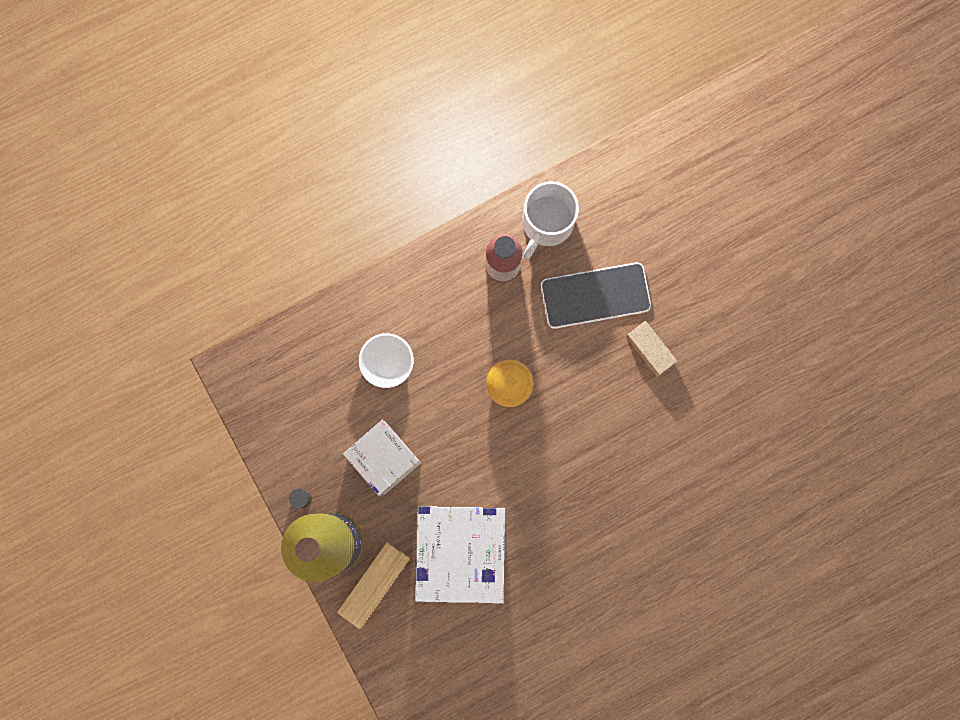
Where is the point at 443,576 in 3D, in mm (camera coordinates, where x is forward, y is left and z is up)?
(1867, 52, -306)

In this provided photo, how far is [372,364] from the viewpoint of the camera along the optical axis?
1975 millimetres

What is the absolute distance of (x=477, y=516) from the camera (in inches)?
73.89

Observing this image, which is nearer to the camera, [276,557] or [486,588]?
[486,588]

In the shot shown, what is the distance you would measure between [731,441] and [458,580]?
459mm

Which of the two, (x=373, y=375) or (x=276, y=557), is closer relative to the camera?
(x=373, y=375)

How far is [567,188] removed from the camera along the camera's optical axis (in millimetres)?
1925

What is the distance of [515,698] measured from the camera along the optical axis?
192.7 centimetres

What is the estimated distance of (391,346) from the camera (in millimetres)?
1977

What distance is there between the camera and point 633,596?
1944mm

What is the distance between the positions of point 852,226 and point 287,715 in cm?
137.5

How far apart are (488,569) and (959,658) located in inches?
27.83

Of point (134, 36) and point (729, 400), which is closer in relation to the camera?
point (729, 400)

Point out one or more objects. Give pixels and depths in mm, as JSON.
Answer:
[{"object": "mug", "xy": [549, 215], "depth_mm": 2003}, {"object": "cylinder", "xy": [300, 498], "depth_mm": 1913}]

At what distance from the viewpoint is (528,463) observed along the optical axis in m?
1.965

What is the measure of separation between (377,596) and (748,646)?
0.547m

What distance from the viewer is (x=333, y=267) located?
2608 millimetres

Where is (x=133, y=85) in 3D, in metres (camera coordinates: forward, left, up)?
(2.648, 0.694, 0.550)
